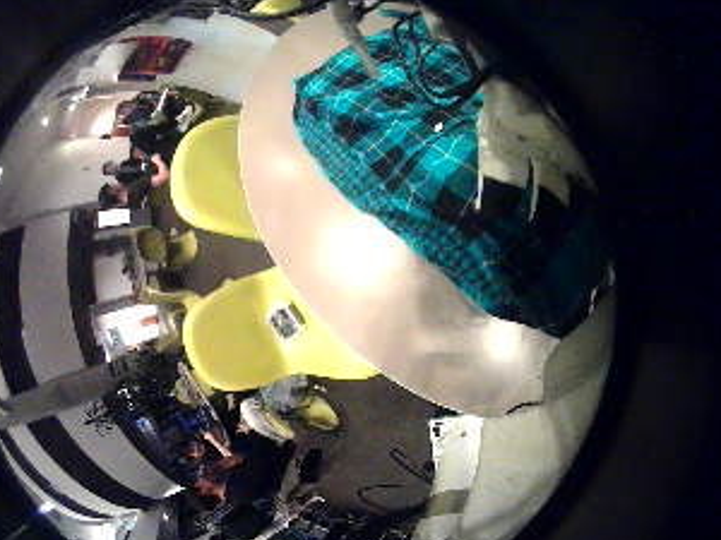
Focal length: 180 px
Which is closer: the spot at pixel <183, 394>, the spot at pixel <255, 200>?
spot at pixel <255, 200>
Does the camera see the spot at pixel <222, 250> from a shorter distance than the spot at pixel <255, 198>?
Nope.
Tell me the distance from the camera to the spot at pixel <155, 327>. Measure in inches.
99.6
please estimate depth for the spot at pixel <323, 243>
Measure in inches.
9.9
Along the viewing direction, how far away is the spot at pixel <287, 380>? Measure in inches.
38.8
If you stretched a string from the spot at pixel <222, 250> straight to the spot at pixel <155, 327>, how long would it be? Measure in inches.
170.7
